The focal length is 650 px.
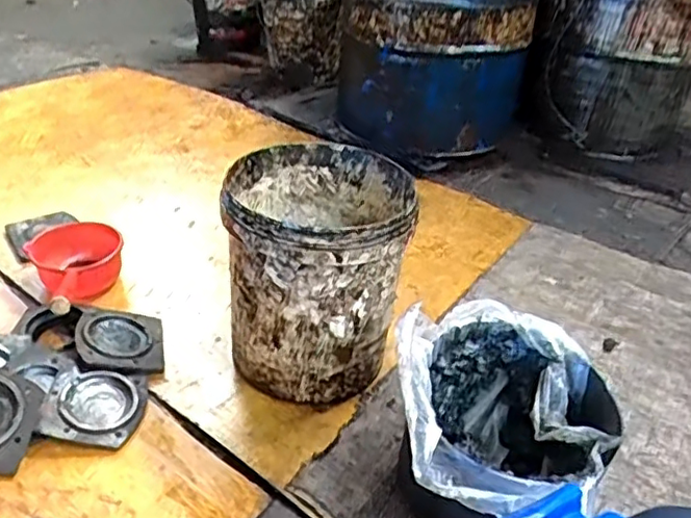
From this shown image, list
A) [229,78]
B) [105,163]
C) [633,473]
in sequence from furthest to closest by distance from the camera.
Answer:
[229,78], [105,163], [633,473]

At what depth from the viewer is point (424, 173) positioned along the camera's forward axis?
1.45 m

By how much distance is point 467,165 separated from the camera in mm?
1420

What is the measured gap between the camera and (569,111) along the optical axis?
4.499ft

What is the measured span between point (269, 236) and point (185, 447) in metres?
0.33

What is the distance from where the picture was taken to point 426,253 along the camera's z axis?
1253 mm

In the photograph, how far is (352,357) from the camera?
94.7 cm

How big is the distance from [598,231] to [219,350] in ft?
2.65

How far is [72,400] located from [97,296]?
0.807 ft

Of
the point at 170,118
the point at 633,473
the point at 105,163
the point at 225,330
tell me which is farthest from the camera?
the point at 170,118

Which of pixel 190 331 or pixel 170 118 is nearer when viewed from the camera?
pixel 190 331

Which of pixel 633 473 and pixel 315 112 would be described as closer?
pixel 633 473

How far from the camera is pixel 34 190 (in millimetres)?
1498

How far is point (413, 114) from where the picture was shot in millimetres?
1409

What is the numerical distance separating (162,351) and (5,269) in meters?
0.42

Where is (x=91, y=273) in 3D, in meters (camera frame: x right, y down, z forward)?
(-0.449, 0.025, 1.140)

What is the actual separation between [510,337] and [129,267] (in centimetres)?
74.9

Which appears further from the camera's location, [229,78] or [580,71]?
[229,78]

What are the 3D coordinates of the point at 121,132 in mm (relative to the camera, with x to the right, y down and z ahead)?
(-613, -346, 1766)

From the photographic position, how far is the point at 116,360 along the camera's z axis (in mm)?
1008

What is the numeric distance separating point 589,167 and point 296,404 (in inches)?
33.88

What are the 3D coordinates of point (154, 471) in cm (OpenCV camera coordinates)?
(-26.4, 29.5, 89.4)

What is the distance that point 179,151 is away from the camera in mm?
1622
